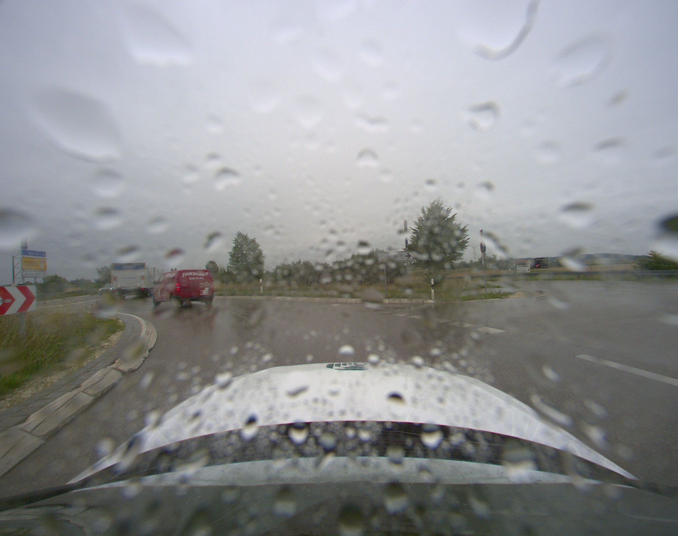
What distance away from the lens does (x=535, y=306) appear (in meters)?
9.18

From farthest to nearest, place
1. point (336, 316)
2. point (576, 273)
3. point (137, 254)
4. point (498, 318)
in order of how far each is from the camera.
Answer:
1. point (137, 254)
2. point (576, 273)
3. point (336, 316)
4. point (498, 318)

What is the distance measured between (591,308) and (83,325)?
48.7 feet

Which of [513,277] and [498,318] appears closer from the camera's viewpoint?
[498,318]

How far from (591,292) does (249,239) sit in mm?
28296

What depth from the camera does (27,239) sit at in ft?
64.0

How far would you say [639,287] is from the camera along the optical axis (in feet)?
46.7

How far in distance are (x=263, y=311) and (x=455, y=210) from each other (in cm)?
1532

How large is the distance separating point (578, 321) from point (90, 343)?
37.0 feet

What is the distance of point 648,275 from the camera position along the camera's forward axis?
67.4 ft

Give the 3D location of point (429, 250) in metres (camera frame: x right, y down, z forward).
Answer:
(6.42, -1.20, 19.00)

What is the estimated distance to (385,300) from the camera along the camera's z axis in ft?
39.1

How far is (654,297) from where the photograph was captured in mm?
10372

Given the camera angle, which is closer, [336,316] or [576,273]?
[336,316]

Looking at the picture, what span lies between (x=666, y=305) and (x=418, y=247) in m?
11.8

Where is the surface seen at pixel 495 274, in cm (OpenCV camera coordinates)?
(1772, 89, 2963)

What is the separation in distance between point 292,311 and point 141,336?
499cm

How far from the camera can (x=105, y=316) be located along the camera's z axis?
264 inches

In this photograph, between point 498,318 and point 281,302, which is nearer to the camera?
point 498,318

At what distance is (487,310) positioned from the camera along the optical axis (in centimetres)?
876

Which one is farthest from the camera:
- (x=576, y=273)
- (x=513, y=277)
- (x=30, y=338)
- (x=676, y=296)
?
(x=513, y=277)

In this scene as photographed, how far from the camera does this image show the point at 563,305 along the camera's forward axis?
9.21m

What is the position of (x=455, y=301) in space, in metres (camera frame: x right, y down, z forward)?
(4.93, 1.54, 11.20)
